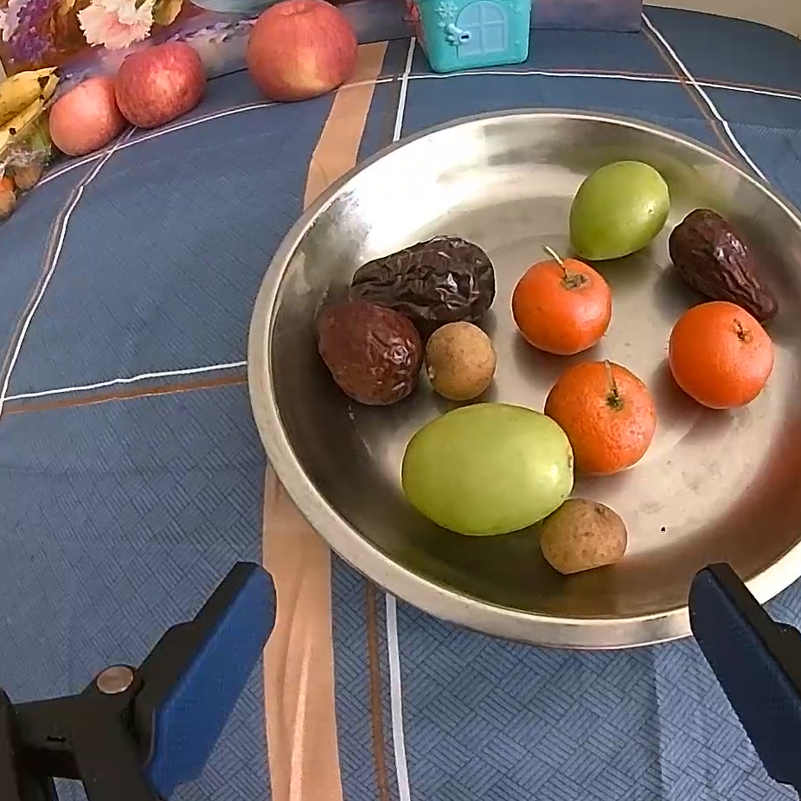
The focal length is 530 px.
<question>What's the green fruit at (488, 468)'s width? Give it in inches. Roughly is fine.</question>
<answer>I'd say 2 inches.</answer>
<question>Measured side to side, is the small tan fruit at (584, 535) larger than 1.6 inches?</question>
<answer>No.</answer>
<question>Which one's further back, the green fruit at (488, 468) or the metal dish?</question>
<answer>the metal dish</answer>
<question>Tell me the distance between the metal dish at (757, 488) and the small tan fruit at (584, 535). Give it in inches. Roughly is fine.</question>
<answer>About 3 inches, straight-line.</answer>
